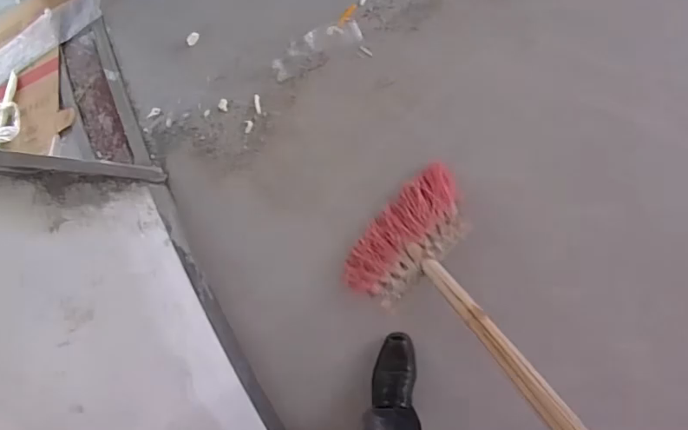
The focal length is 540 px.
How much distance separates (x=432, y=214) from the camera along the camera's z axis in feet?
3.52

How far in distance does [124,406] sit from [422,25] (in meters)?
0.98

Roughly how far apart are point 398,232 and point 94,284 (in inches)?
23.99

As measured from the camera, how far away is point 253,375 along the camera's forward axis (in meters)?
1.20

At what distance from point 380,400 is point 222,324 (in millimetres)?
407

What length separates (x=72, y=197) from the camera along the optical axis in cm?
90.3

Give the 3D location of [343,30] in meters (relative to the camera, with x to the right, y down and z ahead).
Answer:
(-0.012, -0.432, 1.200)

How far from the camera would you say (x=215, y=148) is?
1257mm

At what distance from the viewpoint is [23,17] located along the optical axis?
136.3cm

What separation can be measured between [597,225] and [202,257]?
90.8cm

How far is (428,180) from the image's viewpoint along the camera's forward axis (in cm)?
111.6

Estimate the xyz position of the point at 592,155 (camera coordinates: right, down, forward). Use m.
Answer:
(0.529, -0.144, 1.066)

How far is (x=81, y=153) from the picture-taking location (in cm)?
129.2

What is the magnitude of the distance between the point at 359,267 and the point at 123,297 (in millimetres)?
492

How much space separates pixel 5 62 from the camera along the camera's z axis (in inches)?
53.78

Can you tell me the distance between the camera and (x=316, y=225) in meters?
1.18

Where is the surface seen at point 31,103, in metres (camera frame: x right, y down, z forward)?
(-0.908, -0.355, 1.337)
